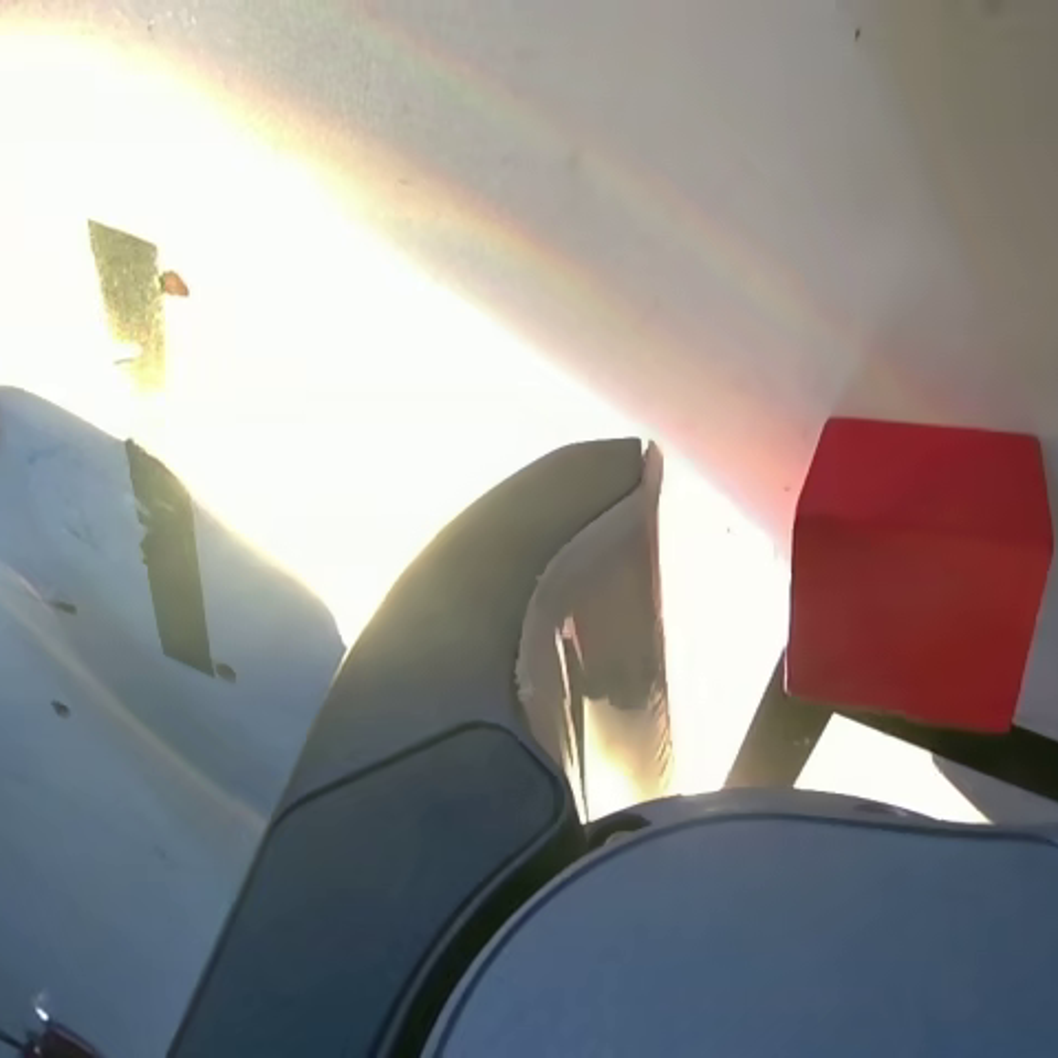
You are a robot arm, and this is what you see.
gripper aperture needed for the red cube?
4.0 centimeters or so.
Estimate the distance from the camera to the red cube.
Somewhere near 13.6 centimeters.
